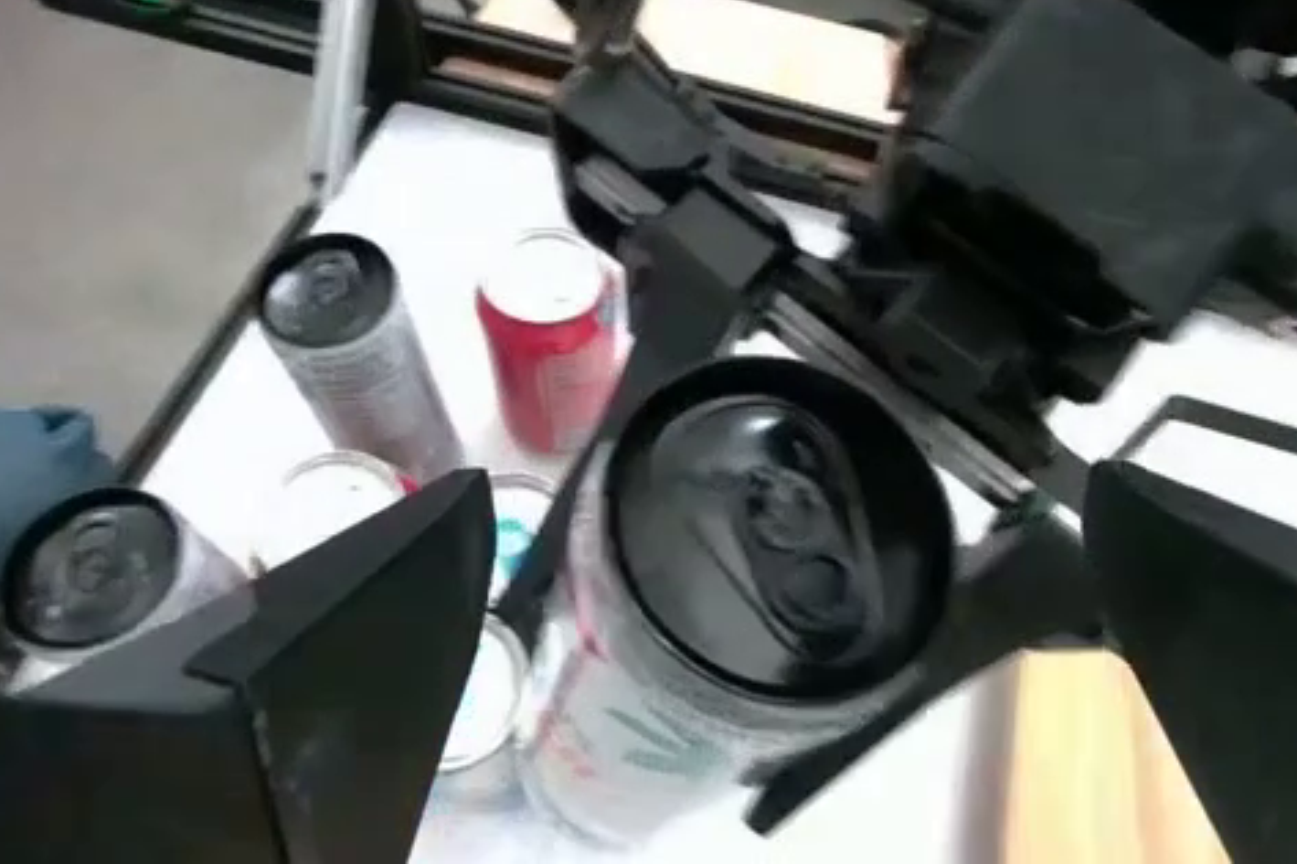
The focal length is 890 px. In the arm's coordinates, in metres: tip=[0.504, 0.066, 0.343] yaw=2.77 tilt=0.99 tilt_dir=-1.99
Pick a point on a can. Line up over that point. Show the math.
Can: at (760, 549)
Where the gripper would land: (767, 569)
Offset right in the picture ≈ -0.001 m
Offset up in the picture ≈ 0.003 m
Picture right, in the arm's axes = (cos(yaw), sin(yaw)) = (cos(2.77), sin(2.77)) = (-0.932, 0.363)
Picture up, in the arm's axes = (-sin(yaw), cos(yaw)) = (-0.363, -0.932)
Move = offset right × picture right + offset up × picture up = -0.001 × (-0.932, 0.363) + 0.003 × (-0.363, -0.932) = (0.000, -0.003) m
Target = tip + move = (0.504, 0.066) + (0.000, -0.003) = (0.504, 0.063) m
Length of the move = √(0.000² + (-0.003)²) = 0.003 m
Lined up to begin with (within 0.02 m)? 0.003 < 0.02, so yes
